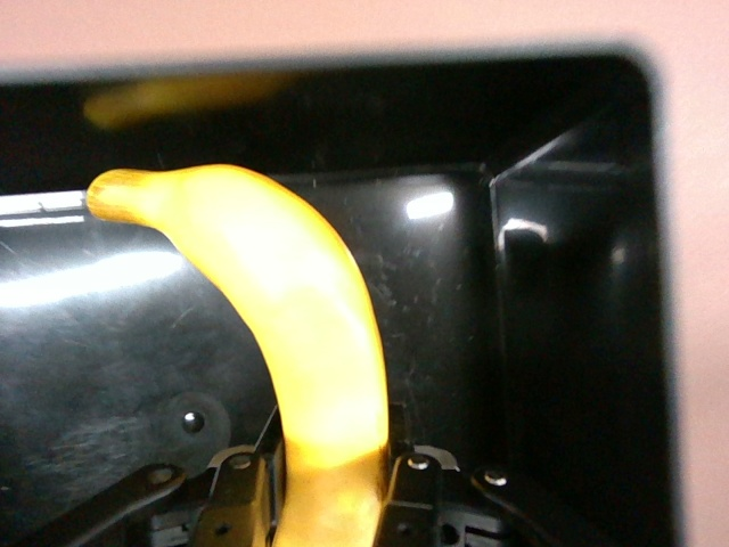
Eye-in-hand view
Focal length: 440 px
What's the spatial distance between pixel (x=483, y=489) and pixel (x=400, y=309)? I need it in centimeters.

10.8cm

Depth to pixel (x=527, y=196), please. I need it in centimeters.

18.0cm

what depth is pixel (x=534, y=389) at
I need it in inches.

7.5in

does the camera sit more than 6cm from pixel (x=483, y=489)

yes

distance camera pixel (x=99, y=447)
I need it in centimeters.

20.0cm

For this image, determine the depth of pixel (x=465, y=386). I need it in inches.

8.3in

